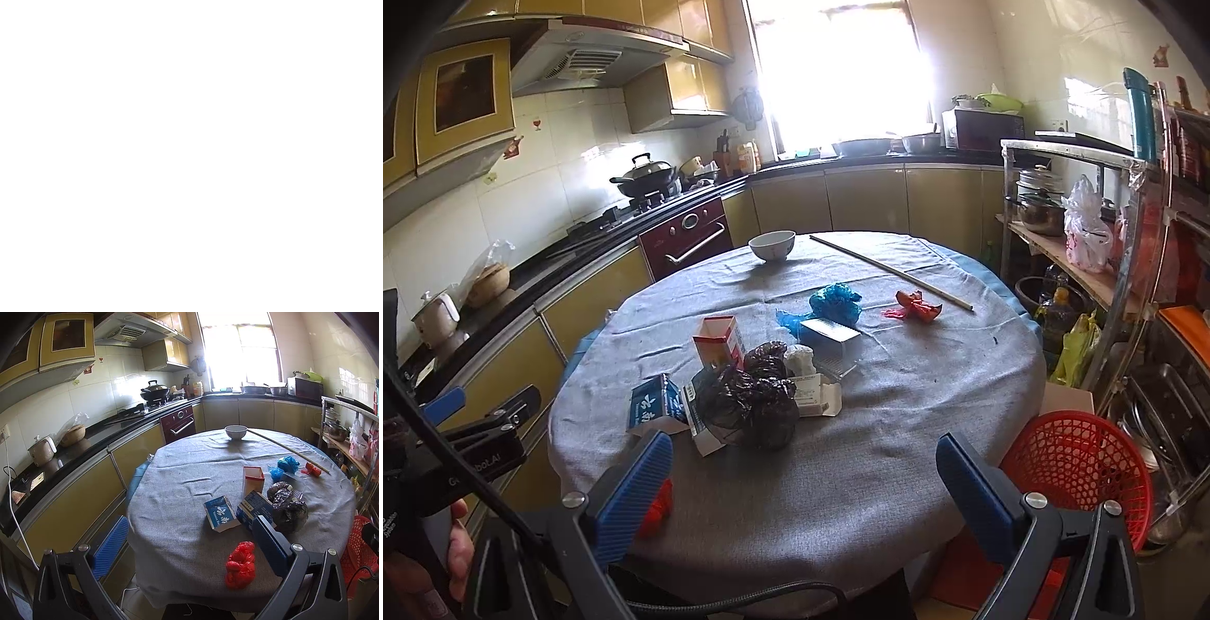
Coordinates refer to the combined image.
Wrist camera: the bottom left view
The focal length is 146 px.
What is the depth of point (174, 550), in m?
0.269
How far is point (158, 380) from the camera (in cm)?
163.8
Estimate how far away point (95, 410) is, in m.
0.914
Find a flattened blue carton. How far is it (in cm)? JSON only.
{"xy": [219, 513], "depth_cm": 28.7}
